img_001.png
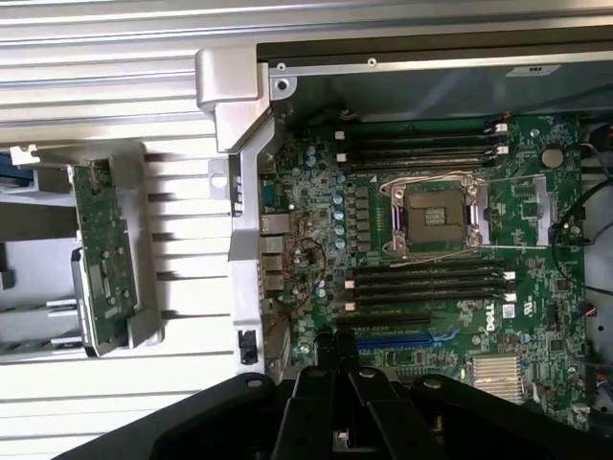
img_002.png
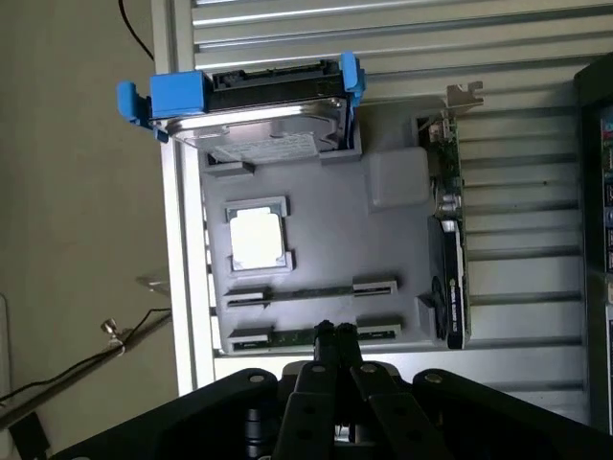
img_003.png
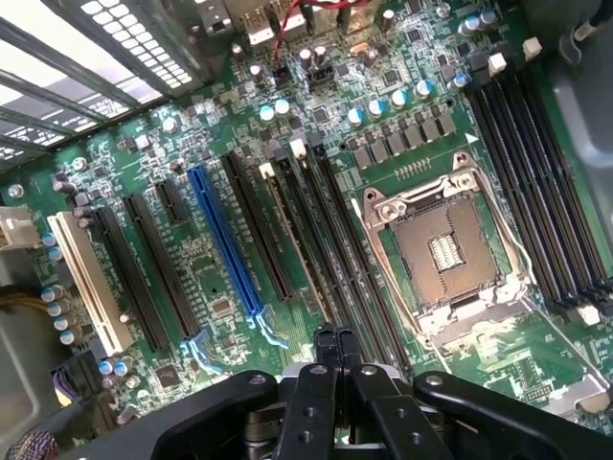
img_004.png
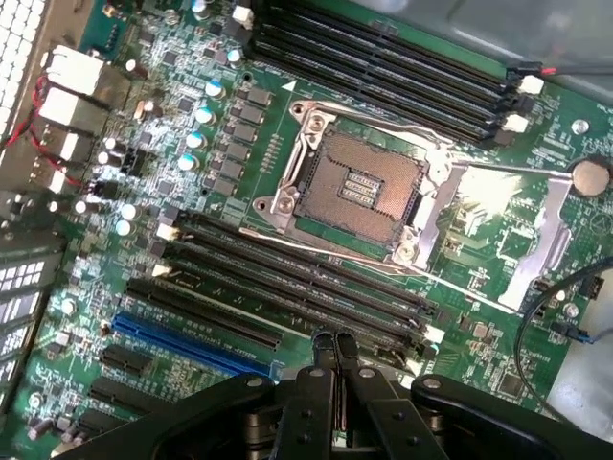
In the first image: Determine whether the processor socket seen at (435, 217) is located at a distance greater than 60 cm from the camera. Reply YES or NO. NO
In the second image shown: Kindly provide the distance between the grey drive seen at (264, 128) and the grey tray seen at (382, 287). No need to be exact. 17 cm
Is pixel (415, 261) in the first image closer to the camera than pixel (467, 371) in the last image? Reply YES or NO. NO
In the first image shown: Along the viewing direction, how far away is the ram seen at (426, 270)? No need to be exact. 36 cm
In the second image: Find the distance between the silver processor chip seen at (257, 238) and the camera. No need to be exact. 32 cm
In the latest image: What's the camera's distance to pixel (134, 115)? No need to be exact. 20 cm
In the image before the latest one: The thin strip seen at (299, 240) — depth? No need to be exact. 22 cm
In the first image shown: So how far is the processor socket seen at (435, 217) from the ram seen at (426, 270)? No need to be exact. 5 cm
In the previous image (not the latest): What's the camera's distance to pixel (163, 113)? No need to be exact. 22 cm
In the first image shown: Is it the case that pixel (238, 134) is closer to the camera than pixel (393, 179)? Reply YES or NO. YES
